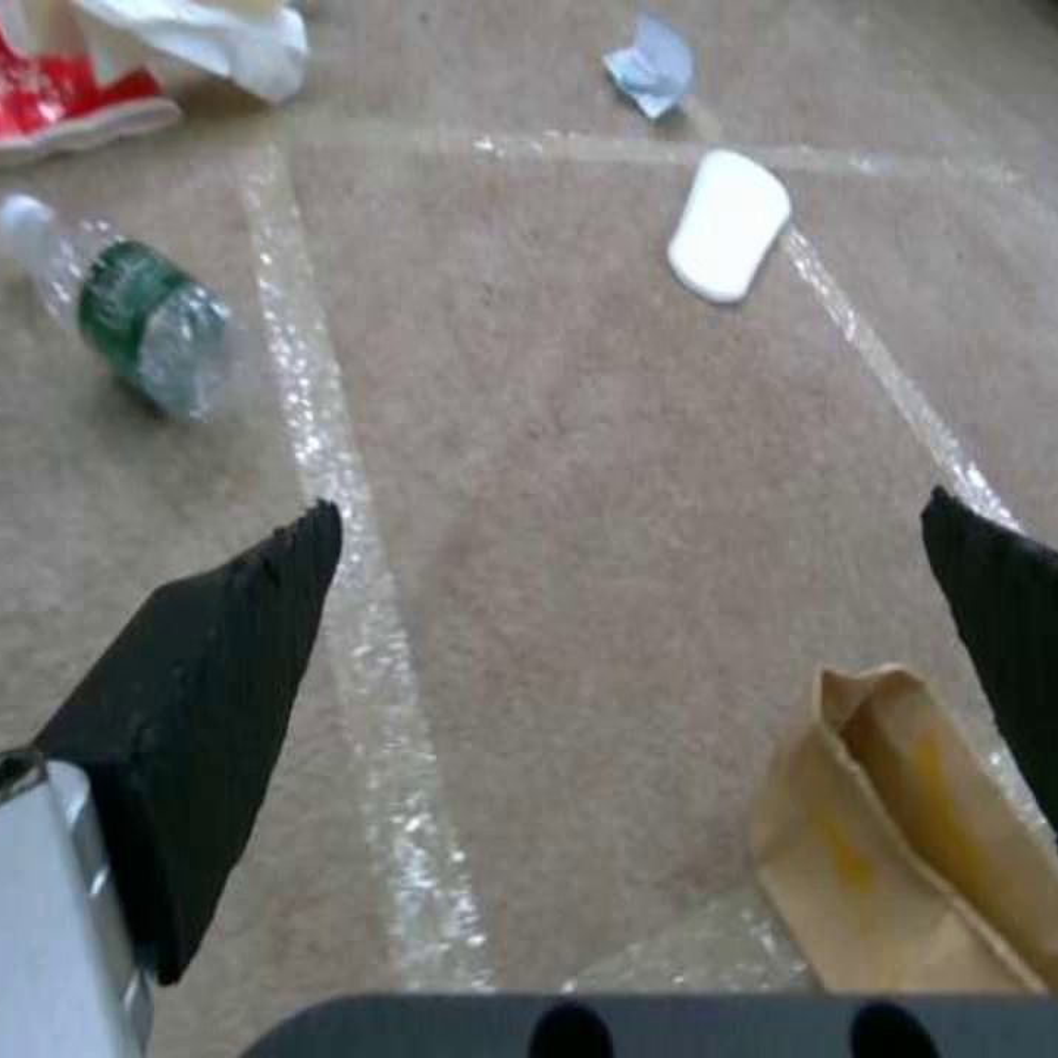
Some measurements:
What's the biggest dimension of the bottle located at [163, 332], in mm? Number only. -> 171
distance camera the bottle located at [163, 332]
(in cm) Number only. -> 40.9
